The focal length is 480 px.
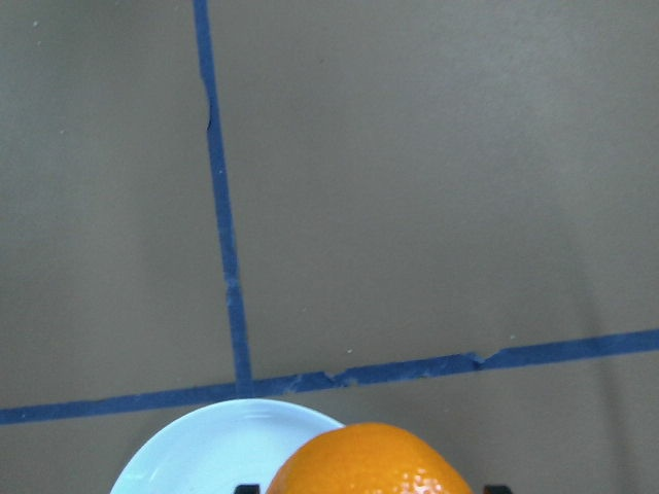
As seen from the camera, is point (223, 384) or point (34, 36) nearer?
point (223, 384)

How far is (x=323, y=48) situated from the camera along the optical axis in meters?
0.290

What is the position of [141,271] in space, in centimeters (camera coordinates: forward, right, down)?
(29.5, -11.7, 1.6)

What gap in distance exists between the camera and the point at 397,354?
25.4 centimetres

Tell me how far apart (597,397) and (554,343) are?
31mm

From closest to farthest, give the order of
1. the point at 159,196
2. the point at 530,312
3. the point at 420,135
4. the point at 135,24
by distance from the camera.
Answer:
the point at 530,312, the point at 420,135, the point at 159,196, the point at 135,24

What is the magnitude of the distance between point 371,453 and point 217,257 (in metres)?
0.162

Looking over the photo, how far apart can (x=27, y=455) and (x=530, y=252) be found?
0.322m

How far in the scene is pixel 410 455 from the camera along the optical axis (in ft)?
0.526

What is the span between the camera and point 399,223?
26.4 centimetres

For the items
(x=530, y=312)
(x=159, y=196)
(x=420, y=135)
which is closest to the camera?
(x=530, y=312)

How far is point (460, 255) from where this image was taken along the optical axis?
0.254 metres

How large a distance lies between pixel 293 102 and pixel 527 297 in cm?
17.4

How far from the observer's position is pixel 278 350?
0.268 m

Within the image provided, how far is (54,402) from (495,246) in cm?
28.0

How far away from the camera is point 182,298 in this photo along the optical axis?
0.938 feet

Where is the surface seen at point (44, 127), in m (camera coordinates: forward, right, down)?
(0.328, -0.198, -0.082)

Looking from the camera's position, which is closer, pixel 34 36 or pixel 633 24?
pixel 633 24

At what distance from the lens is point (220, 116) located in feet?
0.980

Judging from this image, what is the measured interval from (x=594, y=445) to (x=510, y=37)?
0.711 feet

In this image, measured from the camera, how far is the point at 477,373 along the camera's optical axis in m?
0.243

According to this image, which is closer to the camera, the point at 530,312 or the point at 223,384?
the point at 530,312

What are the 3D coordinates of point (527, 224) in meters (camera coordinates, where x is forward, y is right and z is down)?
(0.249, 0.103, -0.011)
